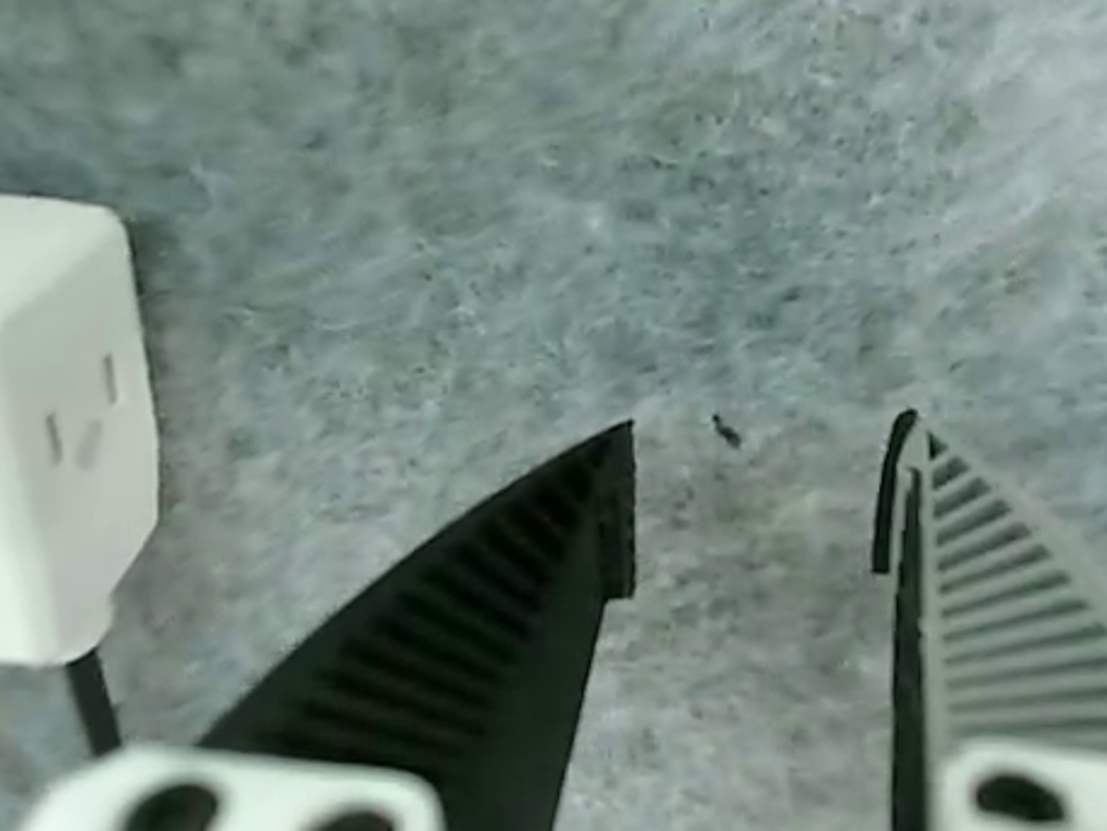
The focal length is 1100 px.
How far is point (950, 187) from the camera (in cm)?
12.1
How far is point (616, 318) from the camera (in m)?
0.129
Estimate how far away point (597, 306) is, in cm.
12.9
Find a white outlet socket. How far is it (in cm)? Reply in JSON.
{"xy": [20, 417], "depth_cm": 11.0}
